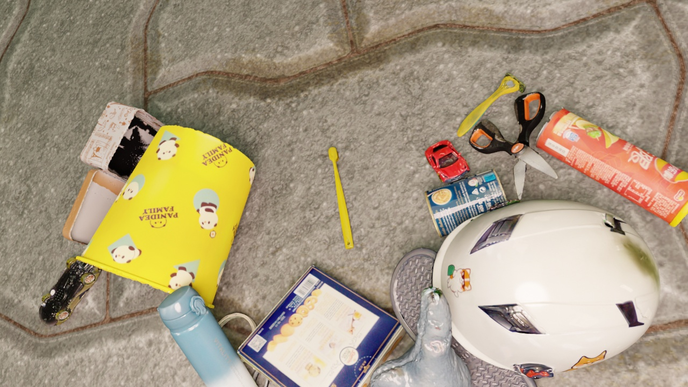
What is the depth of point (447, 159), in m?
0.77
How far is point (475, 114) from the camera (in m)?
0.80
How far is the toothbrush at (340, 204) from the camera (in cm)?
86.0
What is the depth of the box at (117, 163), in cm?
93.2
